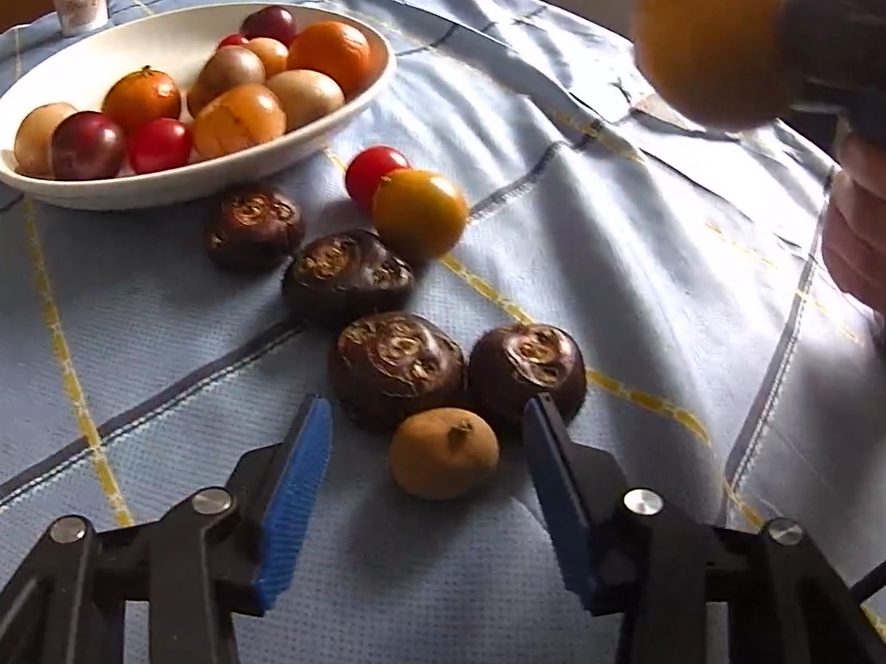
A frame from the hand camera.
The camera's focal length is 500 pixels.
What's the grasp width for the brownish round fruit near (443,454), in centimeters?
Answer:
about 3.0 cm
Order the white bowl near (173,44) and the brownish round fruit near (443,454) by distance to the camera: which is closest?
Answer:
the brownish round fruit
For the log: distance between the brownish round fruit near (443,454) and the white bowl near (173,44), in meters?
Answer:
about 0.365 m
